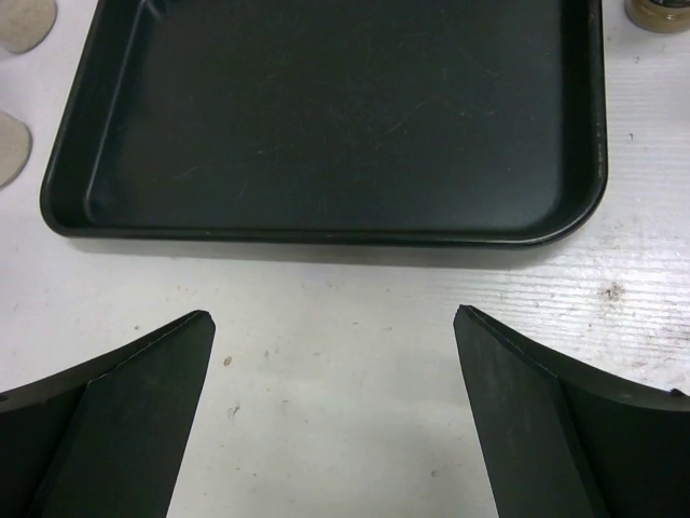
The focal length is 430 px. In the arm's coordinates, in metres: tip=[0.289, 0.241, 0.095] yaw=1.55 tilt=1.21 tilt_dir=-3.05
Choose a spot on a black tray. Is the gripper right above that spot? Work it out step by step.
Black tray: at (364, 121)
Where the gripper would land: (383, 344)
Gap right in the image ~ -0.004 m
Gap up in the image ~ 0.131 m
Image right, in the arm's axes = (cos(yaw), sin(yaw)) = (cos(1.55), sin(1.55)) = (0.021, 1.000)
Image up, in the arm's axes = (-sin(yaw), cos(yaw)) = (-1.000, 0.021)
Move = gap right * image right + gap up * image up = -0.004 * (0.021, 1.000) + 0.131 * (-1.000, 0.021) = (-0.131, -0.001) m
Target = tip + move = (0.289, 0.241) + (-0.131, -0.001) = (0.158, 0.240) m
Length of the move = sqrt((-0.131)**2 + (-0.001)**2) = 0.131 m
Lined up (within 0.02 m)? 0.131 >= 0.02, so no
